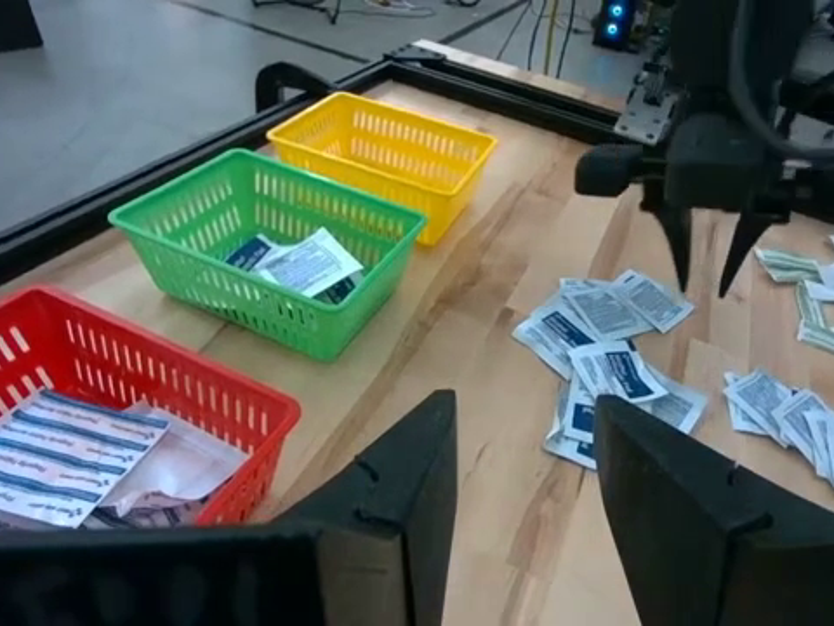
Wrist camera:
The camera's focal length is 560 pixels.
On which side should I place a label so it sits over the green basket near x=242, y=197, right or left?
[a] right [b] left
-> b
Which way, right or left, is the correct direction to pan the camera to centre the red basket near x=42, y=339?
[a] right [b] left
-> b
